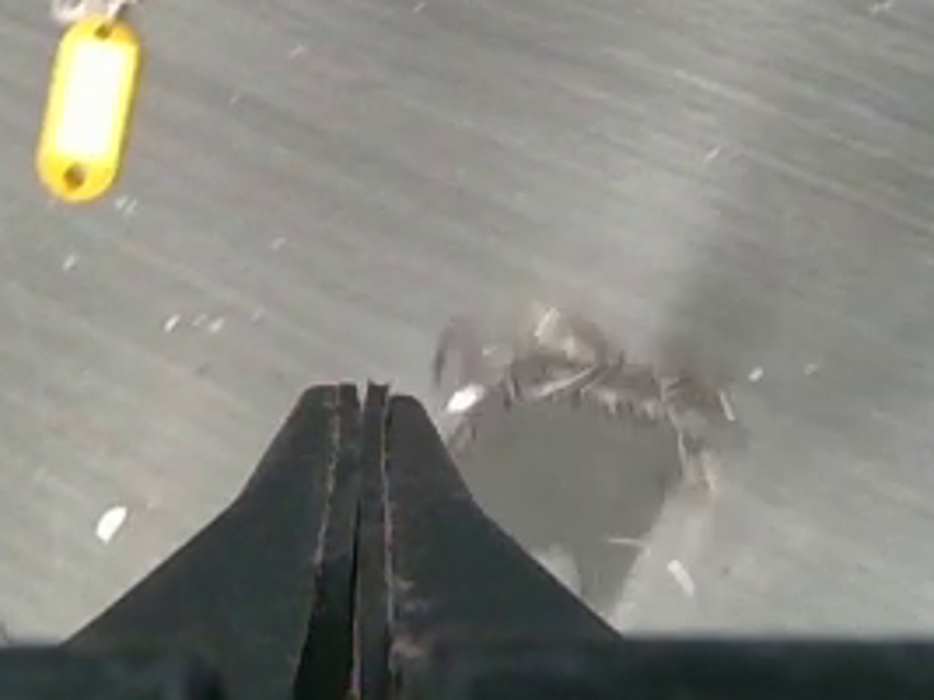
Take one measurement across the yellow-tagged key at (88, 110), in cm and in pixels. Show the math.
Real size ≈ 4.9 cm
Edge pixels: (72, 201), (105, 18)
Apparent size = √((105 − 72)² + (201 − 18)²) = 186 px
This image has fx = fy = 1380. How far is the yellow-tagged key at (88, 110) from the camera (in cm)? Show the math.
Distance from the camera = focal length × real size / apparent size = 1380 × 4.9 / 186 = 36.4 cm
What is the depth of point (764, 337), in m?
0.312
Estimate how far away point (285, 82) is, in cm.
35.0
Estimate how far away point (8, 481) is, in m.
0.380
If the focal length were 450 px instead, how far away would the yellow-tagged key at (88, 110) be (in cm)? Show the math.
Distance from the camera = focal length × real size / apparent size = 450 × 4.9 / 186 = 11.9 cm
